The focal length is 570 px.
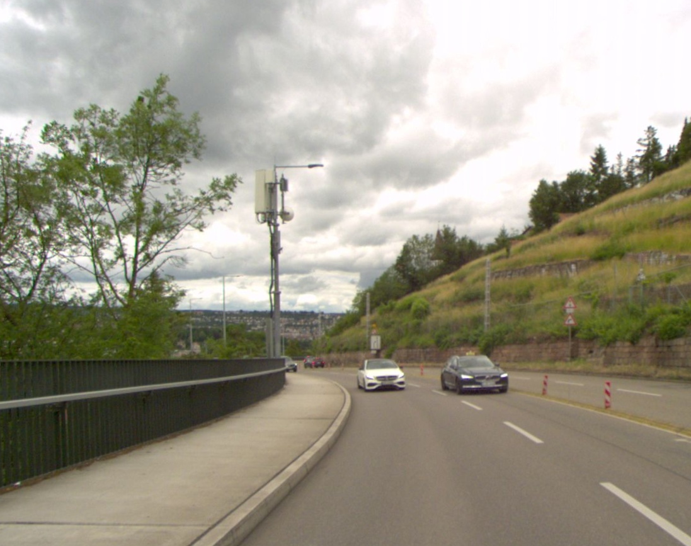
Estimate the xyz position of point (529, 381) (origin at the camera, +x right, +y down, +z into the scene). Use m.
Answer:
(8.64, 4.97, 25.20)

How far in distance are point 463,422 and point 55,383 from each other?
27.4 ft

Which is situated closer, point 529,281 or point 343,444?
point 343,444

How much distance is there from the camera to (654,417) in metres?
11.4

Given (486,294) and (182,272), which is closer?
(182,272)

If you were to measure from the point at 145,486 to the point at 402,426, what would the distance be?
705 cm

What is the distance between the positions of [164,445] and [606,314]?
87.4 ft

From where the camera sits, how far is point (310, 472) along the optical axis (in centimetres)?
777

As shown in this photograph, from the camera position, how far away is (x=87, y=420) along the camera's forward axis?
786cm

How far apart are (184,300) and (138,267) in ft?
3.77

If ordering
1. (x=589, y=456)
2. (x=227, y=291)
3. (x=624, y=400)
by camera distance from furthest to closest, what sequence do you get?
(x=227, y=291) > (x=624, y=400) > (x=589, y=456)

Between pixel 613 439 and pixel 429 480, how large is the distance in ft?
13.4

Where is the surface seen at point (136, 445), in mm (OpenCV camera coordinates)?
(-3013, 2611, 9019)

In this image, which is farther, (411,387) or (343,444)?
(411,387)

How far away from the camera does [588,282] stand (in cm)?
4095

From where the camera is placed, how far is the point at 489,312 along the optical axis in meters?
46.1

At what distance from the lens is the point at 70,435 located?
7.49 metres

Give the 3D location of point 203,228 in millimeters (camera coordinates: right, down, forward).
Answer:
(-2859, -860, 13473)

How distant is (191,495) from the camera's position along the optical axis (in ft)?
21.2

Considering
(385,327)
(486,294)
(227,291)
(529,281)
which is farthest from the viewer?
(385,327)

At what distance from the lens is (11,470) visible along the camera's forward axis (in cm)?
646

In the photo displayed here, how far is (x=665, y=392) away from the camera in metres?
17.0

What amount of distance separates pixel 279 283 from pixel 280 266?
785 mm
